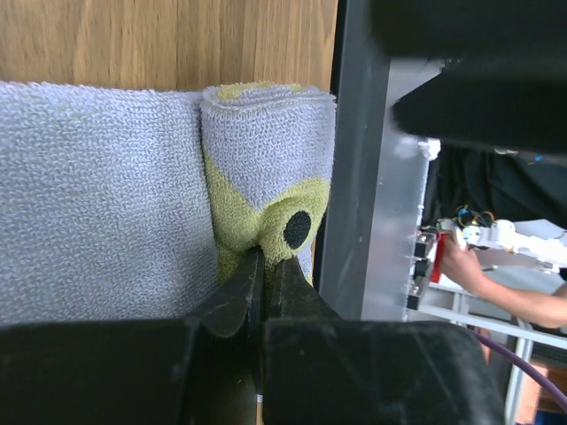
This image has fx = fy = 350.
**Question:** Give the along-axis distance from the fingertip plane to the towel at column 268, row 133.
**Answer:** 0.9 centimeters

